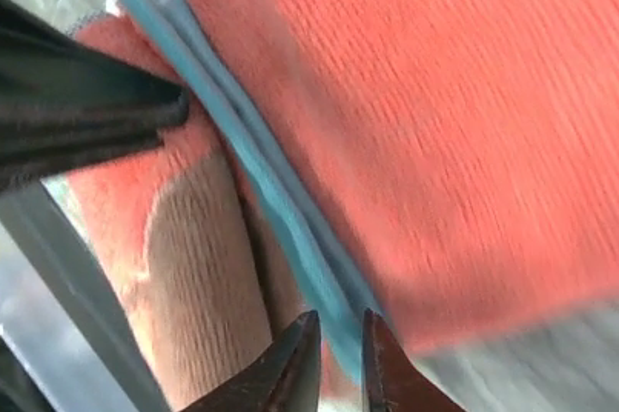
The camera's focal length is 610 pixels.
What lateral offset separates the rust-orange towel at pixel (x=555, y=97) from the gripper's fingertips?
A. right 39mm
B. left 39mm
A
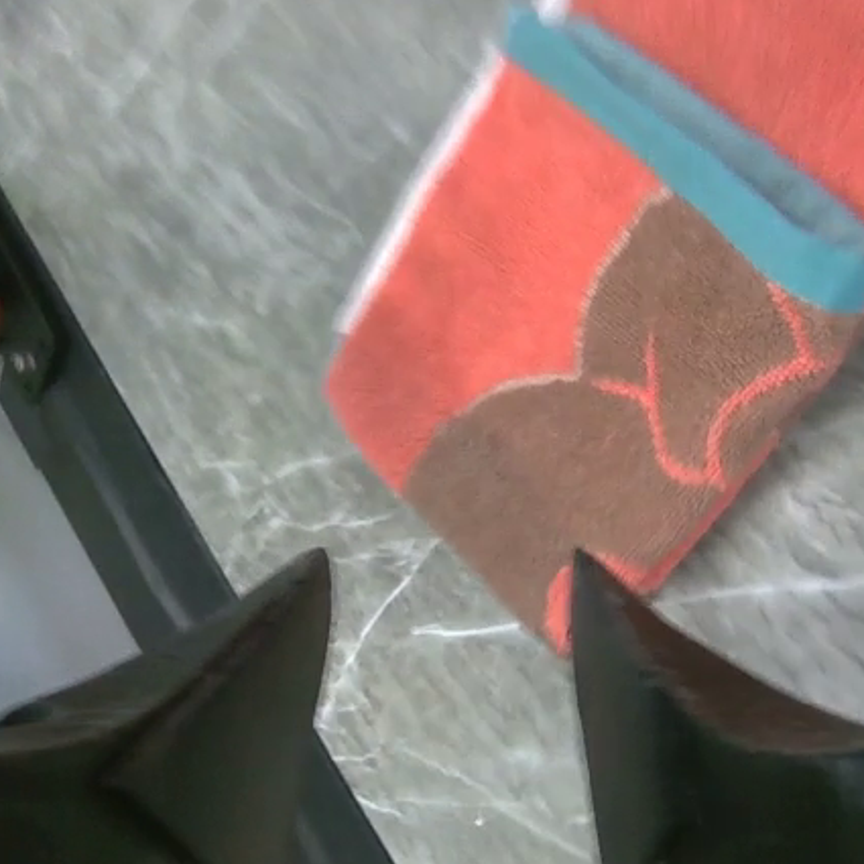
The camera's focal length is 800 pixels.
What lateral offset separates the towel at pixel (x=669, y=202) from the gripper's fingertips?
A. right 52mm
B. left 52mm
A
